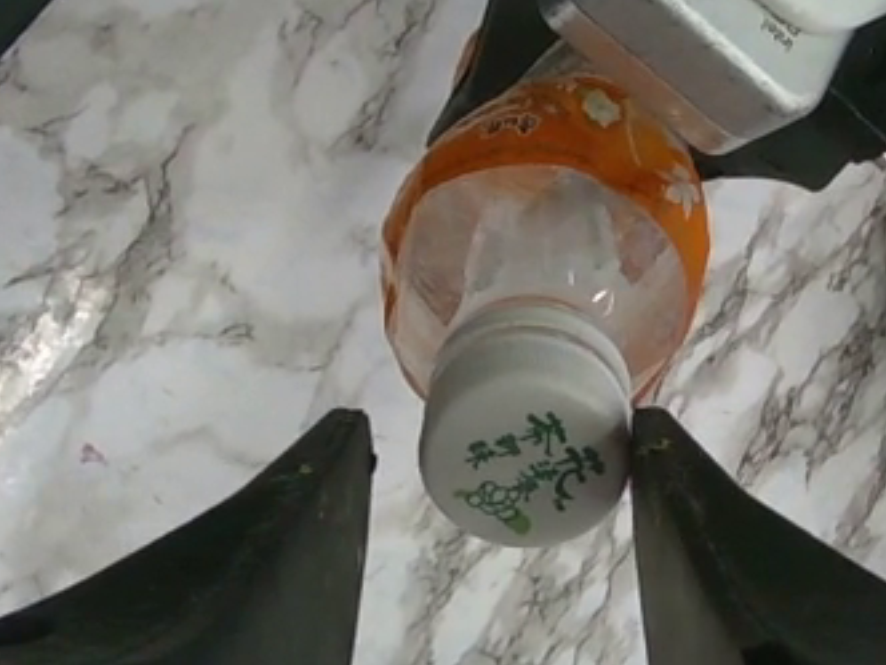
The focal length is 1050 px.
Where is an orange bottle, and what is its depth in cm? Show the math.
Position in the image: (548, 244)
Edge pixels: (385, 237), (674, 354)
Size in the image = sqrt((674 - 385)^2 + (354 - 237)^2) = 312 px
Actual size ≈ 5.6 cm
Depth = focal length * actual size / size in the image = 1050 * 5.6 / 312 = 18.8 cm
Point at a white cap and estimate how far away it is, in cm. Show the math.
Position in the image: (524, 431)
Edge pixels: (525, 305), (525, 546)
Size in the image = 546 - 305 = 241 px
Actual size ≈ 3.6 cm
Depth = focal length * actual size / size in the image = 1050 * 3.6 / 241 = 15.7 cm
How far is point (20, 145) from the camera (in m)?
0.355
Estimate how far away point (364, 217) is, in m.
0.417
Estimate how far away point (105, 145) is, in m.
0.367
